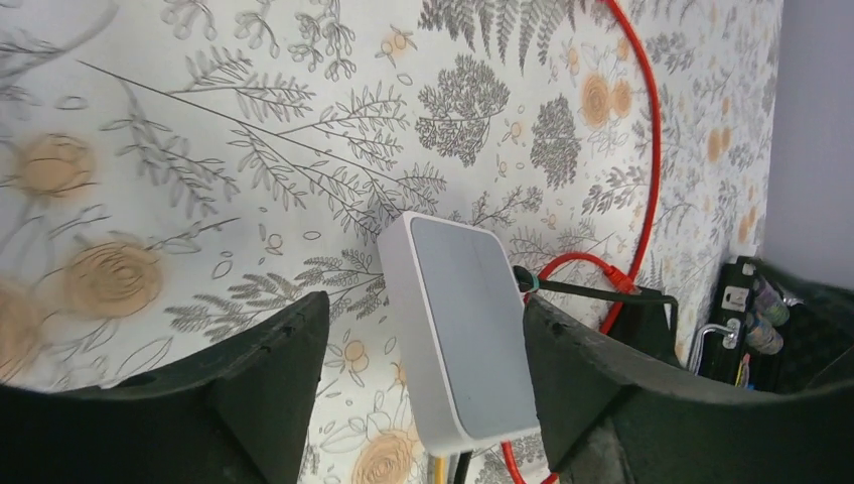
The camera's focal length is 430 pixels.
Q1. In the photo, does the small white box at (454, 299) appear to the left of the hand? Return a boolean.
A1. false

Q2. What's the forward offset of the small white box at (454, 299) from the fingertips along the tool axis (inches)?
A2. 0.9

